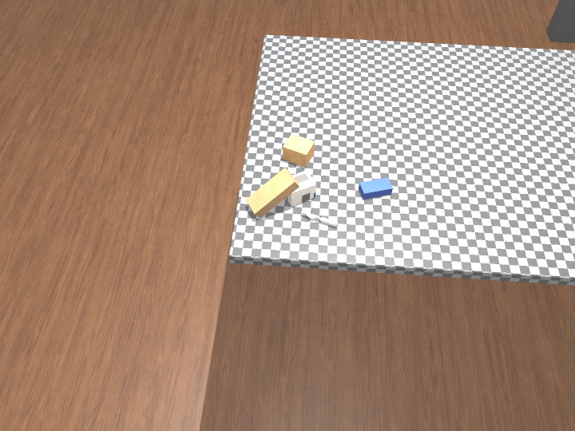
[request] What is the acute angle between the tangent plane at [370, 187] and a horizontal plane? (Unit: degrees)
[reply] 0°.
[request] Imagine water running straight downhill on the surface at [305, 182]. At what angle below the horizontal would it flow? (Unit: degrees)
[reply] 1°.
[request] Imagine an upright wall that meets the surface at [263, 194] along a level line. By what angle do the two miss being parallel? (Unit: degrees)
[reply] 59°.
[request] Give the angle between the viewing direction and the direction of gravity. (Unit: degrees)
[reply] 38°.
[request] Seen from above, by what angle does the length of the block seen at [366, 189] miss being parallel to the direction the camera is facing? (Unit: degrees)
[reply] 75°.
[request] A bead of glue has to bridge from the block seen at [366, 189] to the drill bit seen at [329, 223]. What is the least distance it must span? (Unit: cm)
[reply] 9.4 cm.
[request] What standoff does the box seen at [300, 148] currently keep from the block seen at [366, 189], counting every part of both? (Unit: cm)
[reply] 13.8 cm.
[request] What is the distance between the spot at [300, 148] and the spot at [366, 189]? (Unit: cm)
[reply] 18.4 cm.
